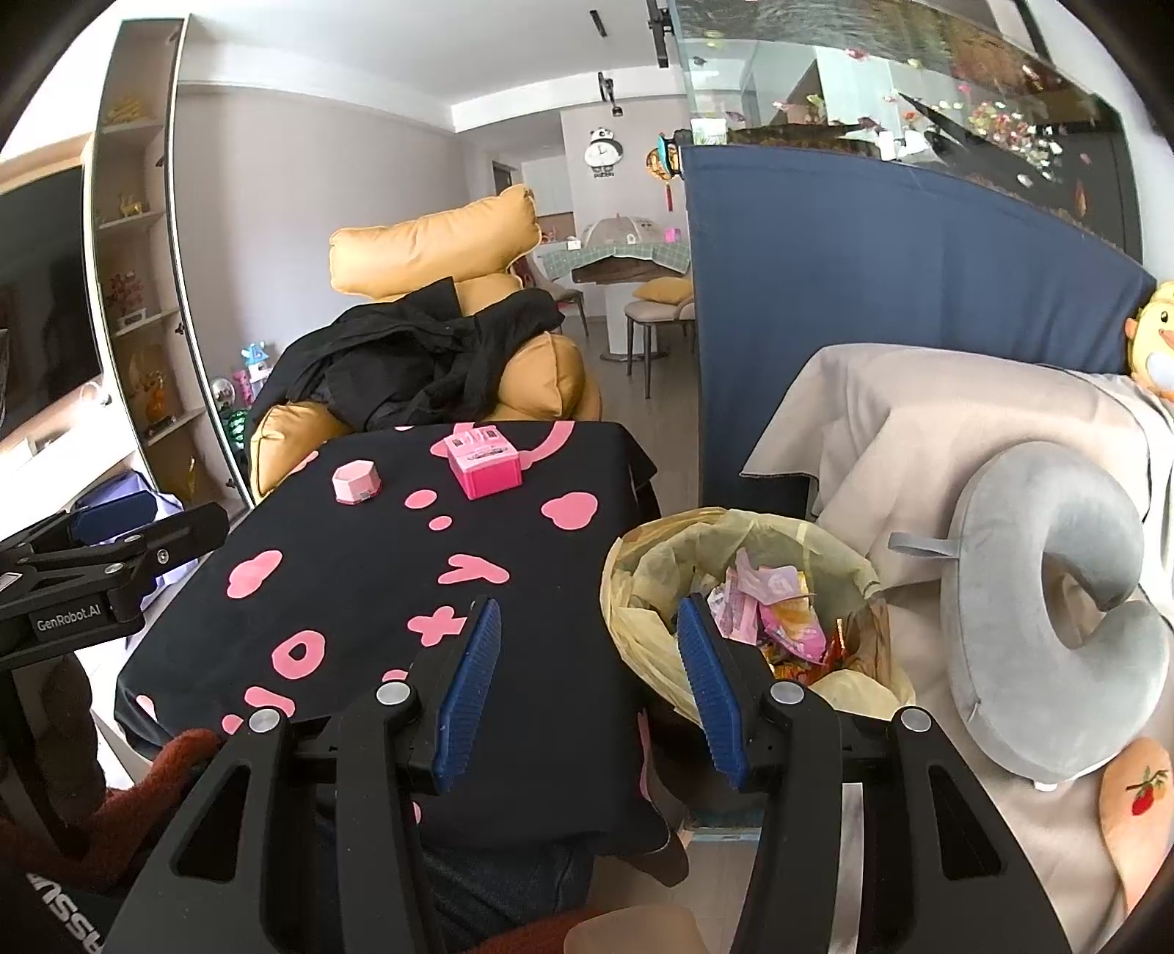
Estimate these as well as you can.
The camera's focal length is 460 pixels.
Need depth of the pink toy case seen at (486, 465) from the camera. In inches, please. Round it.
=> 21in
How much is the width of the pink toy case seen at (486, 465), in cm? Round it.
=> 8cm
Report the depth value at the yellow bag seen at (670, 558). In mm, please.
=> 413mm
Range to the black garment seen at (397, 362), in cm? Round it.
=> 84cm
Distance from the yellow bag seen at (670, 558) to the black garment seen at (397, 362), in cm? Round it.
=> 70cm
